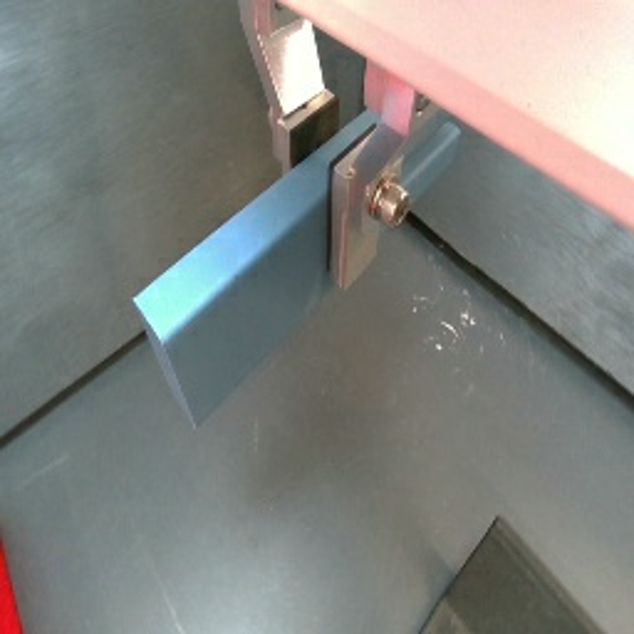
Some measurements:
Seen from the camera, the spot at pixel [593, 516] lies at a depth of 20.5 cm.
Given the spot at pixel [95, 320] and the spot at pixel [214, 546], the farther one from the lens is the spot at pixel [95, 320].
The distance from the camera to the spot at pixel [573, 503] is 20.8 cm.
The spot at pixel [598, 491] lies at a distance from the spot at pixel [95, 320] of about 30.6 cm.
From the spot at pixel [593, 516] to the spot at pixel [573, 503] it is 1.0 cm.
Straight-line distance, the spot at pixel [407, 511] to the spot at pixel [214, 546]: 10.4 cm.
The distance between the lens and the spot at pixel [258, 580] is 19.3 cm.
